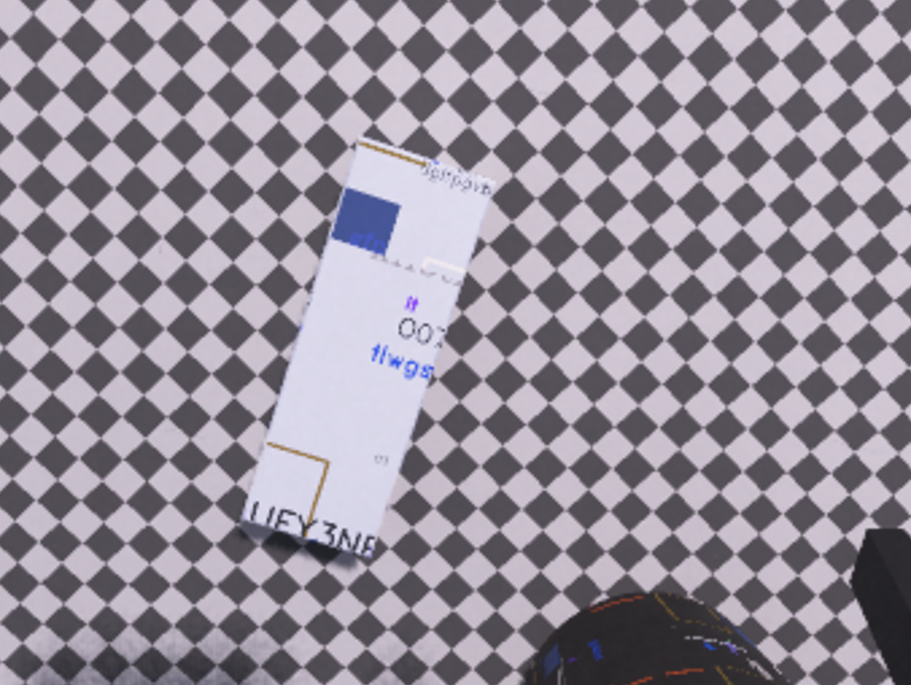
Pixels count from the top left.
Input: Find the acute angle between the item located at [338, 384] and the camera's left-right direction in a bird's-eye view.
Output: 71°
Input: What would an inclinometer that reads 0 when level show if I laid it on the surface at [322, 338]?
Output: 0°
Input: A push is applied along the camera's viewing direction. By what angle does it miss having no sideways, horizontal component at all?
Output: 11°
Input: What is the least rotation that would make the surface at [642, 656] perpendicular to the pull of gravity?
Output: 85°
